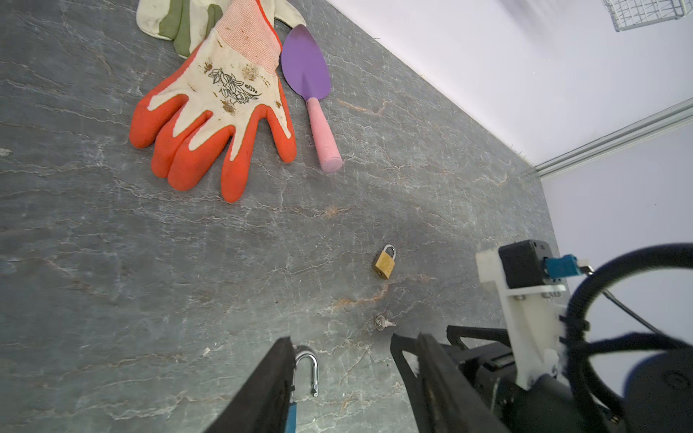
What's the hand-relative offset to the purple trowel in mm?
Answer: 59 millimetres to the left / 106 millimetres up / 322 millimetres forward
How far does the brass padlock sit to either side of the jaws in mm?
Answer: 44 millimetres to the right
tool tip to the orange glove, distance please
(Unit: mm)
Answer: 246 millimetres
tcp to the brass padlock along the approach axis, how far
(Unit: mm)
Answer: 183 millimetres
